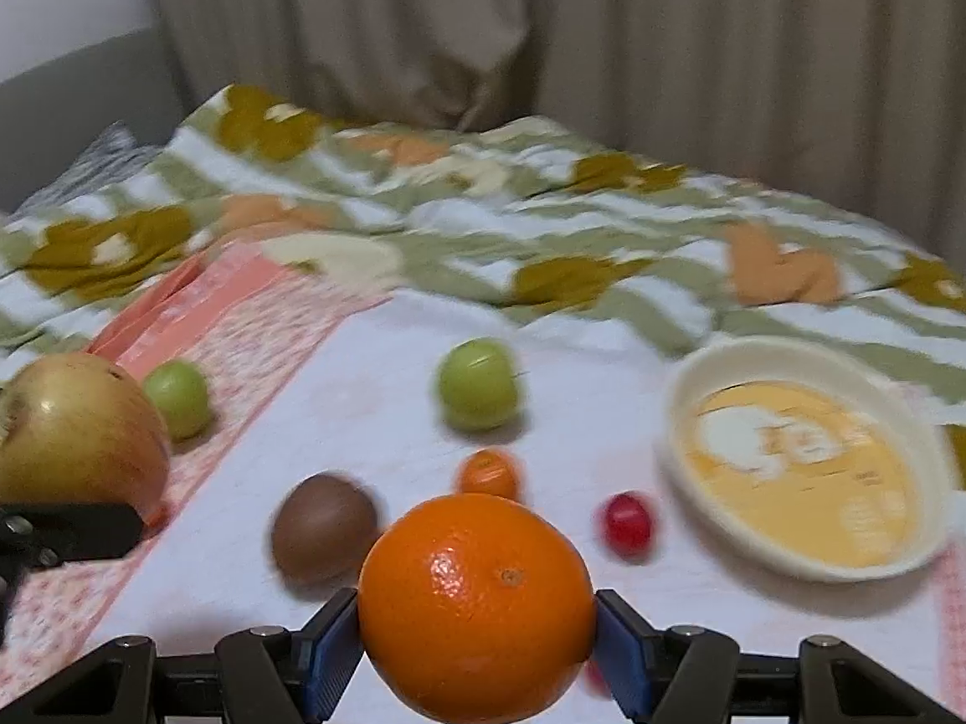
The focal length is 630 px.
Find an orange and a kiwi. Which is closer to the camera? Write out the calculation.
Orange: at (475, 601), depth: about 11.8 cm
Kiwi: at (326, 525), depth: about 29.6 cm
Comparison: 11.8 < 29.6
Closer: orange
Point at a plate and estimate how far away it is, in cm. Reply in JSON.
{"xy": [814, 464], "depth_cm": 35.3}
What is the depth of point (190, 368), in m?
0.379
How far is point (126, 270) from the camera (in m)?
0.943
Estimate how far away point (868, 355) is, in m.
0.739
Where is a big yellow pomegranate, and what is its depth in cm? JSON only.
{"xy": [75, 431], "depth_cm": 15.8}
